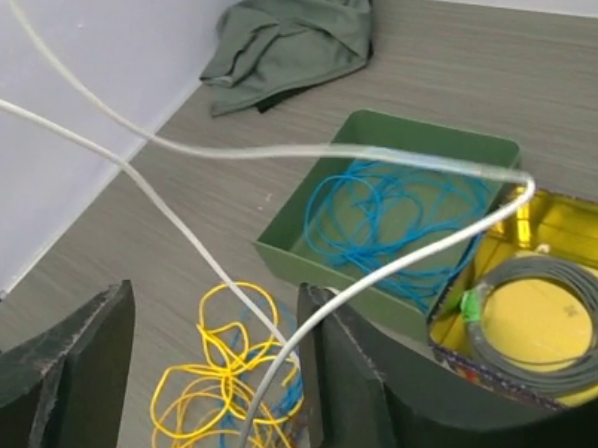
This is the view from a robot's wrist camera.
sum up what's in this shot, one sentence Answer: A gripper with two dark fingers is over a grey floor with a white cord running across the view, tangled yellow and blue cords, a green bin, a yellow-lined box holding a grey coil, and a crumpled cloth.
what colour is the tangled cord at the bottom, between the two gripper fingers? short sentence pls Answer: It's mostly yellow, with some blue mixed in.
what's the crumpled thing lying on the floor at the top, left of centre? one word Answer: Cloth
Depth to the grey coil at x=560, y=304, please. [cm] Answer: 47.8
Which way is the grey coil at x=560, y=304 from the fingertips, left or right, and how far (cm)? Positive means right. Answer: 27.7
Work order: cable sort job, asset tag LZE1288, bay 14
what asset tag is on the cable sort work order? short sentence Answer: The asset tag is LZE1288.
